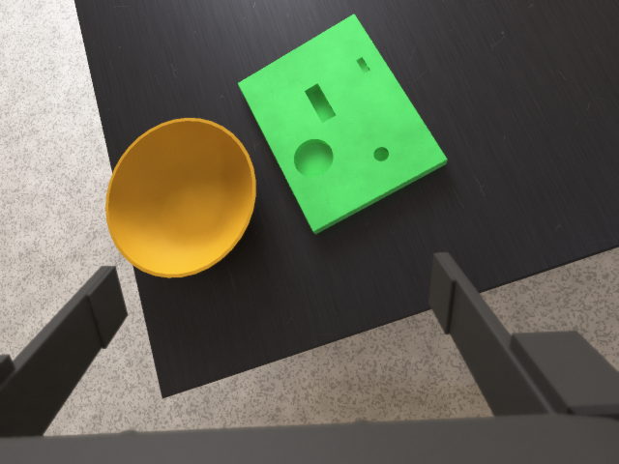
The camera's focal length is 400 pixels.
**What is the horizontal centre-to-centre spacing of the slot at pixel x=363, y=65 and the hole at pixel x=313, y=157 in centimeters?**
9.7

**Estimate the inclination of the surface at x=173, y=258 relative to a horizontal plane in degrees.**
43

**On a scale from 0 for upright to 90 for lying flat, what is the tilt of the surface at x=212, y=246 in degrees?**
55

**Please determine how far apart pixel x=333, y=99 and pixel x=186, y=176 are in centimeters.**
16.0

